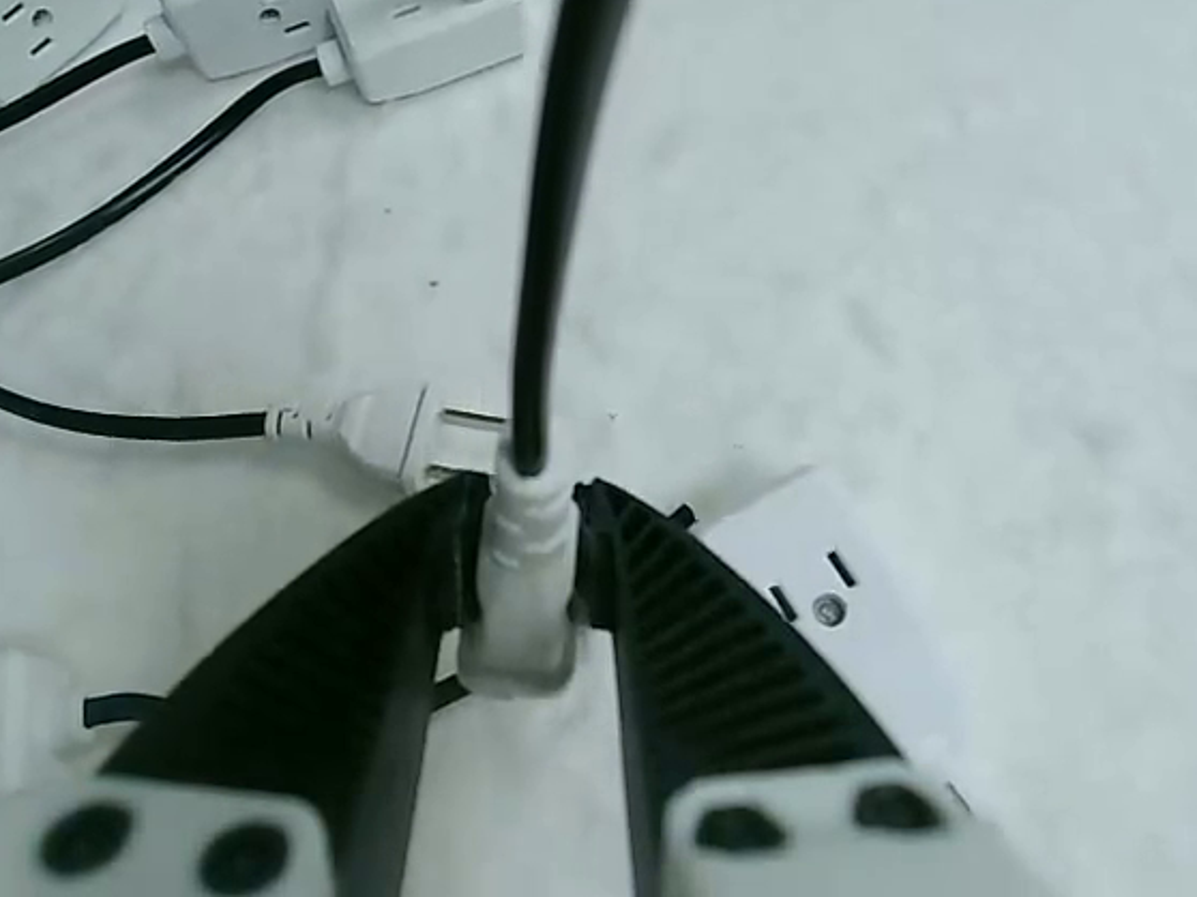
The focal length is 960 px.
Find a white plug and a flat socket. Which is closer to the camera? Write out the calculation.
White plug: pixel (520, 586), depth: about 12.6 cm
Flat socket: pixel (837, 608), depth: about 16.8 cm
Comparison: 12.6 < 16.8
Closer to the camera: white plug
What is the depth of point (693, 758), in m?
0.086
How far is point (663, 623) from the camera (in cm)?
10.8
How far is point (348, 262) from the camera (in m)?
0.234
